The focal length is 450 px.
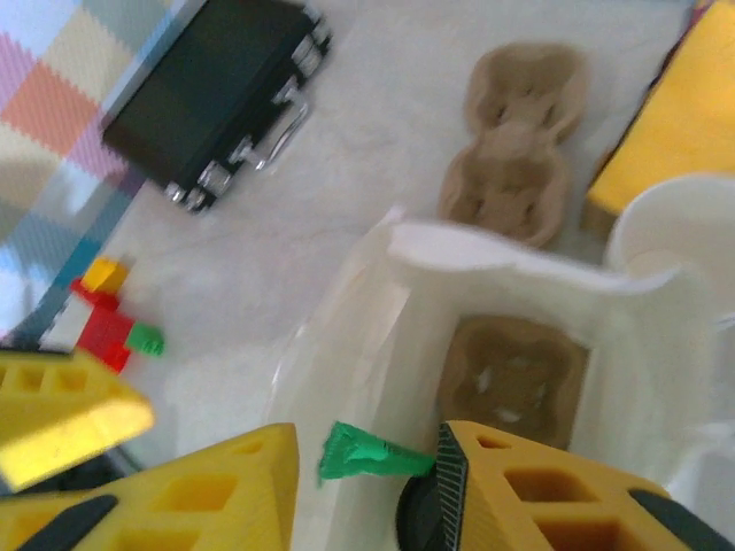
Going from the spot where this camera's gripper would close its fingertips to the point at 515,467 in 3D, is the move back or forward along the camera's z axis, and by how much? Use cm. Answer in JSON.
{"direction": "back", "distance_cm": 2.3}

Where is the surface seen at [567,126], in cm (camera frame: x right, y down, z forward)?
(18.1, -13.2, 39.4)

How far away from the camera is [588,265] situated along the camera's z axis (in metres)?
0.404

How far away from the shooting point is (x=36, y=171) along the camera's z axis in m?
0.597

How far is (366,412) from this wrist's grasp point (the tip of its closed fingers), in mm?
137

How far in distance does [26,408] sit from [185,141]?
470 mm

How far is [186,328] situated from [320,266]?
0.186m

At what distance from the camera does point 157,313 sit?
56.6cm

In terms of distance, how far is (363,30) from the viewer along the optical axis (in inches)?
23.64

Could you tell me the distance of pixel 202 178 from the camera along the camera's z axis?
54.6 cm

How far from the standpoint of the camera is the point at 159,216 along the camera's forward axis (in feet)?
2.042

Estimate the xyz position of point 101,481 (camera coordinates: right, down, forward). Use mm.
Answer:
(-281, 221, 482)

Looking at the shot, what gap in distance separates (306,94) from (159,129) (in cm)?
19.6

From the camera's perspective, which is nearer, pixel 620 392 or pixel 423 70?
pixel 620 392

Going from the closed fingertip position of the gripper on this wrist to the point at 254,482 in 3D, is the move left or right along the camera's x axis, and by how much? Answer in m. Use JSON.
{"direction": "left", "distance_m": 0.017}

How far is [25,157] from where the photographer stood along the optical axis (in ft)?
1.910

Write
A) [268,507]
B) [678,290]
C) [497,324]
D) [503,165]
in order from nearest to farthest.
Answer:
[268,507]
[678,290]
[497,324]
[503,165]

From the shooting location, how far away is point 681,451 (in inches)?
5.55

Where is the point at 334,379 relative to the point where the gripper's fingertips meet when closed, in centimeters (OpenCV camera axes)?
(-1.4, 1.2, 11.4)

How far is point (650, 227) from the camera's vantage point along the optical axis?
0.987ft

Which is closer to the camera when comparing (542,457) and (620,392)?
(542,457)

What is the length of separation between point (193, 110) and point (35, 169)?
23.3cm

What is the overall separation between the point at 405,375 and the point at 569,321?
0.410 feet

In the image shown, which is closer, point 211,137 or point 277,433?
point 277,433

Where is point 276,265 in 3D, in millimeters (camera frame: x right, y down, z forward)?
(-100, -13, 526)

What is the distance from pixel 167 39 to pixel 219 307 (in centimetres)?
42.7

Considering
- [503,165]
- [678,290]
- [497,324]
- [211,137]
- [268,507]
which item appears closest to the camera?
[268,507]
